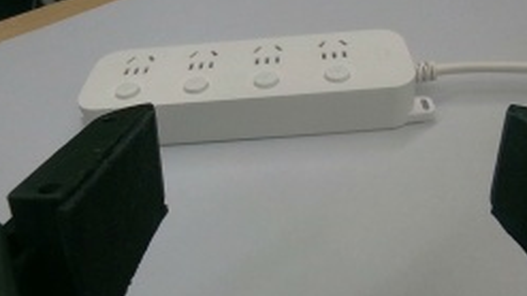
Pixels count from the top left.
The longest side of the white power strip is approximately 19.9 centimeters.
